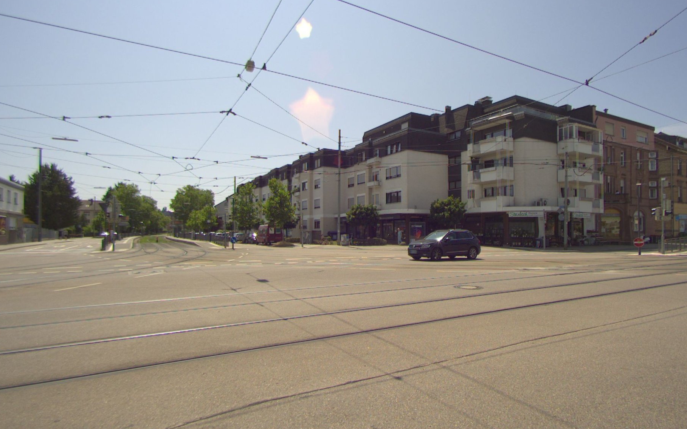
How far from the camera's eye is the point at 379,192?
45204mm

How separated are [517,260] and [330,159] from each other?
37814mm

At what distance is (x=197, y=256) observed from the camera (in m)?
20.0

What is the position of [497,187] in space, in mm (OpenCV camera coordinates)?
(14672, -2474, 35309)

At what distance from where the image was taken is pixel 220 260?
17.2 meters

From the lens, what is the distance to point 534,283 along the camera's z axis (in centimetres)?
997

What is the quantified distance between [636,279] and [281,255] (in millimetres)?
15265

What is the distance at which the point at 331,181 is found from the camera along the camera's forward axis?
171 feet

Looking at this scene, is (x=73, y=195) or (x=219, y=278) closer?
(x=219, y=278)

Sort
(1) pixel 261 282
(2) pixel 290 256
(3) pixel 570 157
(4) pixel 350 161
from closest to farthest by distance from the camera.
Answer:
(1) pixel 261 282
(2) pixel 290 256
(3) pixel 570 157
(4) pixel 350 161

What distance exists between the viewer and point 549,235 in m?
36.2

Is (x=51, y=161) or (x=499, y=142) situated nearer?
(x=499, y=142)

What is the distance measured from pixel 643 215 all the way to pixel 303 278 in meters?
53.2

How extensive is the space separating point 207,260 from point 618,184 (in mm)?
48653

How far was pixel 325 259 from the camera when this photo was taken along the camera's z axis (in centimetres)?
1773

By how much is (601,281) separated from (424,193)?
3252 centimetres

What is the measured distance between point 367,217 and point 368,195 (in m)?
7.59

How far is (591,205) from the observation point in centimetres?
3774

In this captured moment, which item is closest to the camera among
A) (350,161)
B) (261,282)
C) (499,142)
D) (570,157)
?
(261,282)

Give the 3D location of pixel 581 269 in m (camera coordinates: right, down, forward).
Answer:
(8.45, 1.87, 13.09)

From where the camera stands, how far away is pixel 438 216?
37178 millimetres

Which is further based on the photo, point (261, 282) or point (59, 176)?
point (59, 176)

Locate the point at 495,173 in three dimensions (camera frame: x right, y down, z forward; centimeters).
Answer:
(1460, -380, 3565)
